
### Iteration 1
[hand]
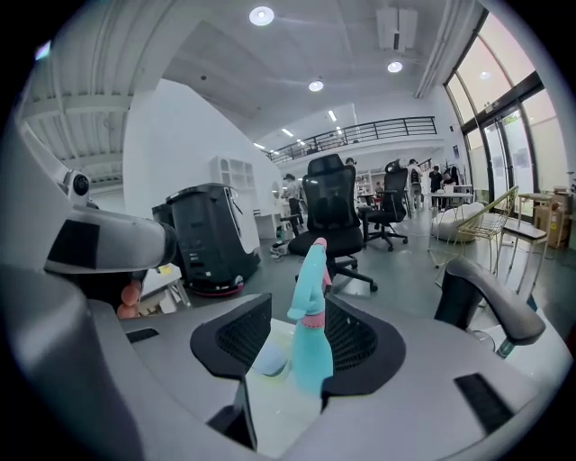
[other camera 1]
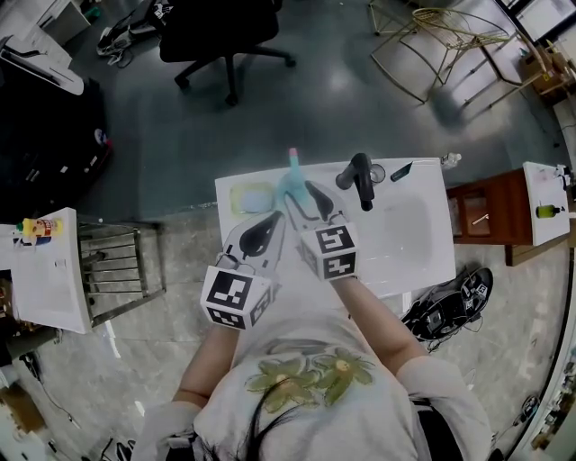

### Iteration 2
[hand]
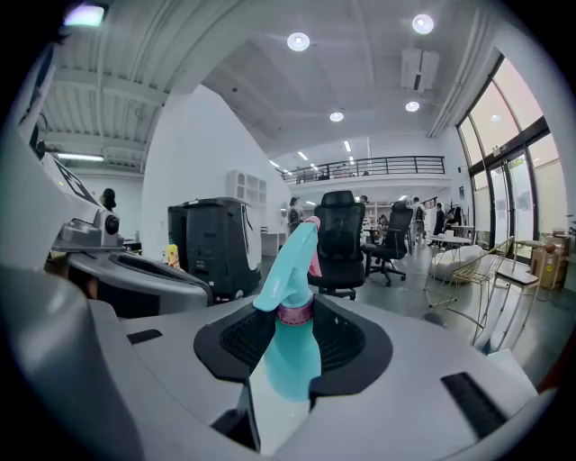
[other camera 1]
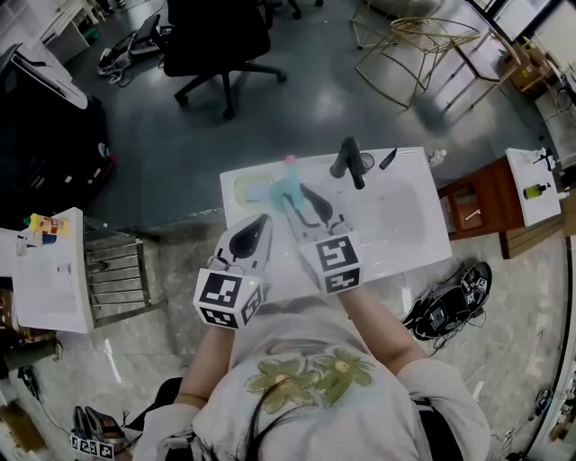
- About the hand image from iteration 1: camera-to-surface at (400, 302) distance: 0.660 meters
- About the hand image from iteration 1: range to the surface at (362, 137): 4.025 meters
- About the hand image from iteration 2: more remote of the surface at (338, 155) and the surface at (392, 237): the surface at (338, 155)
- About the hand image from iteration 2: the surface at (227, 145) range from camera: 2.188 meters
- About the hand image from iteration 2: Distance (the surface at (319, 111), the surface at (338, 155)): 2.577 meters
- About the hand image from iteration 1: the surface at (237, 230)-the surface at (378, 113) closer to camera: the surface at (237, 230)
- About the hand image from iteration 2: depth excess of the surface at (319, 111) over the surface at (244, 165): 1.514 meters
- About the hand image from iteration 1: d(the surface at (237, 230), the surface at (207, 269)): 0.453 meters
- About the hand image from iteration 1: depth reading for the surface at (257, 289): 1.111 meters
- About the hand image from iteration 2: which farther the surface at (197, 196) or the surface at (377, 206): the surface at (377, 206)
